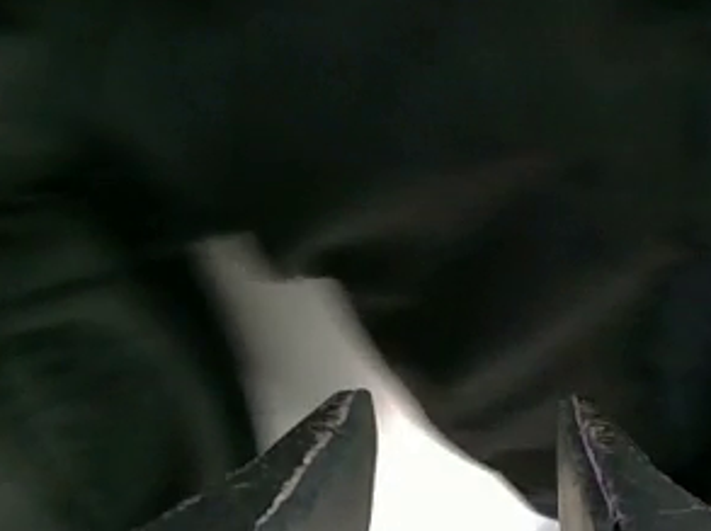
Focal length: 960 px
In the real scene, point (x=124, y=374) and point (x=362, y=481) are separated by 14.0 centimeters, point to point.
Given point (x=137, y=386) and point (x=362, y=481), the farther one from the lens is point (x=137, y=386).
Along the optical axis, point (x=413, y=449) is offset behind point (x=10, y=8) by 12.9 centimeters.
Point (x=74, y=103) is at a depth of 25.2 centimeters.
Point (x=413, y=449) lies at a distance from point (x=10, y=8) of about 21.3 centimeters.
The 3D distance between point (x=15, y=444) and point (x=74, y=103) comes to 8.6 centimeters.
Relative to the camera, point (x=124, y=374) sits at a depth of 26.7 centimeters.
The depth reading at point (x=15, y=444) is 24.6 centimeters.
